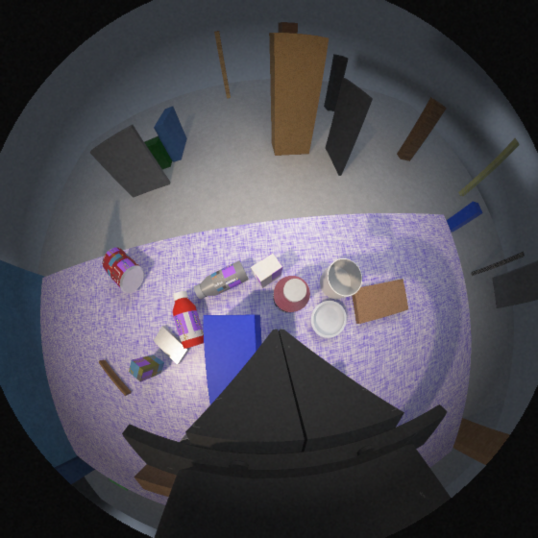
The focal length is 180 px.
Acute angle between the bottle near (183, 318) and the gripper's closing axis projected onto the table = 69 deg
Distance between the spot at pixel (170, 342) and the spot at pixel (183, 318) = 3.4 inches
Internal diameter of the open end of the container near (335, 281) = 2.7 inches
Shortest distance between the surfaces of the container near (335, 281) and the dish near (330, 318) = 0.3 inches
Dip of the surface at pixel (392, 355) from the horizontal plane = 0 deg
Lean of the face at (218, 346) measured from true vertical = 90 deg
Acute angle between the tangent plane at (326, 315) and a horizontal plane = 0 deg
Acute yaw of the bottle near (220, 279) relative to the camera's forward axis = 68 deg
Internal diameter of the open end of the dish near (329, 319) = 2.5 inches
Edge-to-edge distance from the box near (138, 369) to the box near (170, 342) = 1.1 inches
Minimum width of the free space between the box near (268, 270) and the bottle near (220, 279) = 0.5 inches
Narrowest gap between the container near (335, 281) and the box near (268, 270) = 3.2 inches
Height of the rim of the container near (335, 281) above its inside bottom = 2.0 inches
